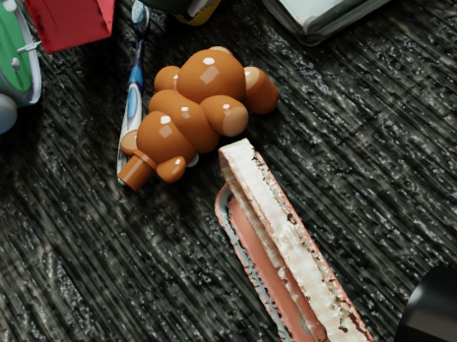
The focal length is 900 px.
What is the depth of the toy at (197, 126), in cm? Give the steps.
Endpoints: (118, 177), (265, 73)
Real size: about 13.2 cm
Size in the image = sqrt((265 - 118)^2 + (177 - 73)^2) = 180 px
Depth = focal length * real size / size in the image = 900 * 13.2 / 180 = 66.0 cm
